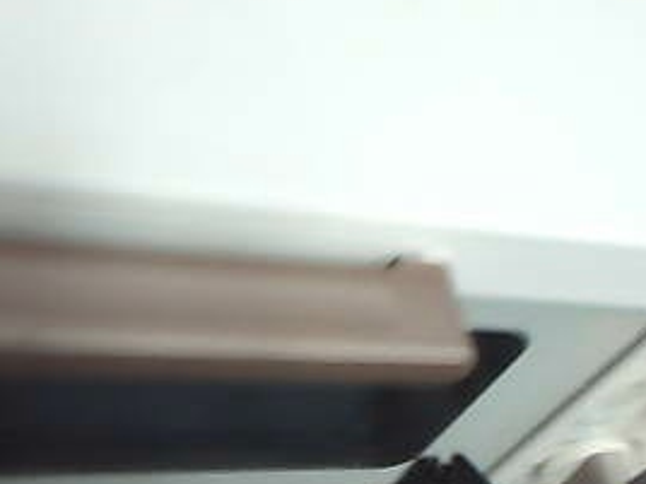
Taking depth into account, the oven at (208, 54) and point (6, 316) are 8 cm apart.
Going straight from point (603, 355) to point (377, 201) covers 11 cm.
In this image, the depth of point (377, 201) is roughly 24 cm.
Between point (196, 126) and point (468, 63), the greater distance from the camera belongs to point (468, 63).
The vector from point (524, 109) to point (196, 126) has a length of 9 cm.
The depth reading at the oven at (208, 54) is 25 cm.
